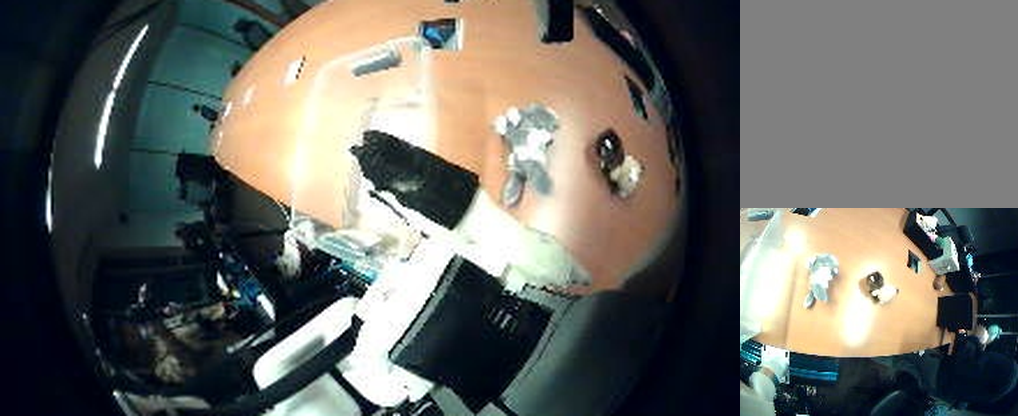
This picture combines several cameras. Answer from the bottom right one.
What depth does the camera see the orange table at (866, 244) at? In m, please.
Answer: ~0.458 m
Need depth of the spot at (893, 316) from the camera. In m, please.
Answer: ~0.558 m
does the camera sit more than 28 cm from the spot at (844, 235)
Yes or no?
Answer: yes
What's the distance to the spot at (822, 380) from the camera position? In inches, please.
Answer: ~15.3 in
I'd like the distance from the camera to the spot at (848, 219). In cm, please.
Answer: ~39.5 cm
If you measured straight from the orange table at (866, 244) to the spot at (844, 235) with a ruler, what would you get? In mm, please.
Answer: ~122 mm
